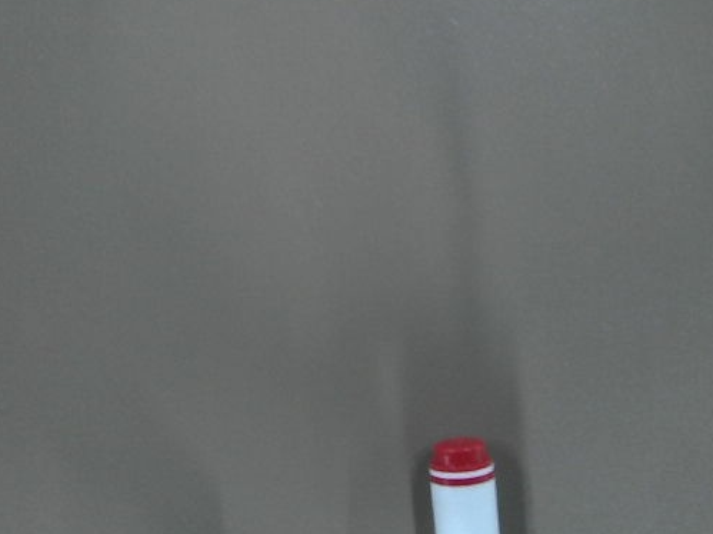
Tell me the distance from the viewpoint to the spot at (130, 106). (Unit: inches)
6.6 in
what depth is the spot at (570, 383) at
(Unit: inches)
6.3 in
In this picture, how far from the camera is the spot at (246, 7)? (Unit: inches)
6.6 in
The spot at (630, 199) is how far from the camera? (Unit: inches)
6.4 in
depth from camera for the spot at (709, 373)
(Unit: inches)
6.3 in
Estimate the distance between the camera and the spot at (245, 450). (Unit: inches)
6.4 in
